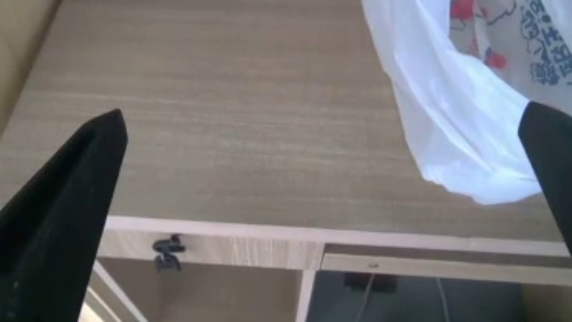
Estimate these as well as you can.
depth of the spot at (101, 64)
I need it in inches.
approx. 20.0 in
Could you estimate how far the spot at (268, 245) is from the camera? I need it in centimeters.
approx. 49.6 cm
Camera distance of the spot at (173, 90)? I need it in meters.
approx. 0.495 m
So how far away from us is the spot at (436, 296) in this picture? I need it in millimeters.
approx. 1085 mm
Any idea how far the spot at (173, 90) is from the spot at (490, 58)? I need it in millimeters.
approx. 319 mm
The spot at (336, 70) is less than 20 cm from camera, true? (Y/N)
N
